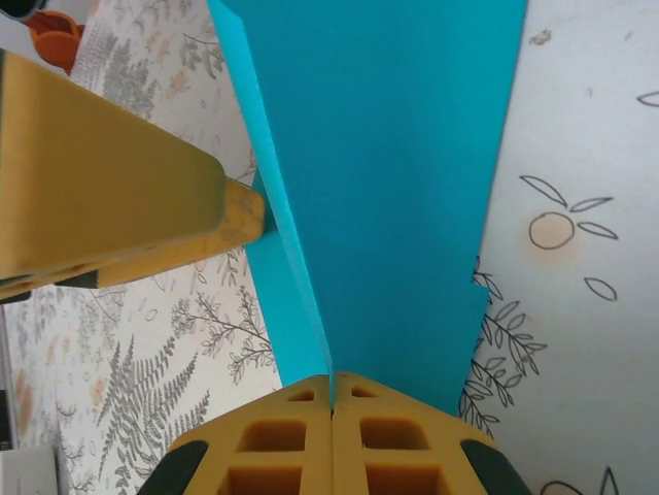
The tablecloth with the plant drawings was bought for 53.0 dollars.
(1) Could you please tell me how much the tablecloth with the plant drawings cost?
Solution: The tablecloth cost 53.0 dollars.
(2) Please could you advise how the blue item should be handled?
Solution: Grip it gently to avoid creasing or tearing
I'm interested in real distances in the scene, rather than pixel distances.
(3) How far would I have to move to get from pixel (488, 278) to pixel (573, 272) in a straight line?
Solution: 17 millimeters
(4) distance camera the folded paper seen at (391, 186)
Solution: 92 millimeters
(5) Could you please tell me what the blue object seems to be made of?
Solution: Paper or thin card
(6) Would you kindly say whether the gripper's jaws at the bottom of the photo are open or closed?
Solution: Closed
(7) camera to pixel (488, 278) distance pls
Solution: 91 millimeters
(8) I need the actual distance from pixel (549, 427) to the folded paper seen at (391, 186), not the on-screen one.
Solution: 58 millimeters
